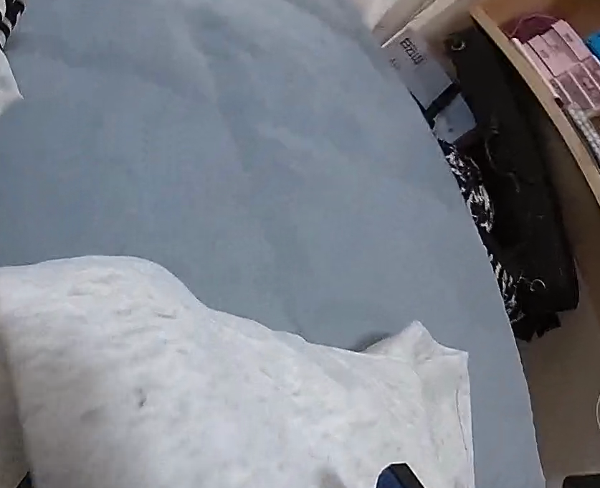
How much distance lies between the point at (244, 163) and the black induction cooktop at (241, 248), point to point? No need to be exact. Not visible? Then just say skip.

skip

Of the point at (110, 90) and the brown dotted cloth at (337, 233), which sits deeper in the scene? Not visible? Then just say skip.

skip

How far back from the lens is the blue bed at (188, 102)? No need to be exact. Not visible? Then just say skip.

~0.38m.

depth of the point at (92, 69)
No need to be exact.

~0.32m.

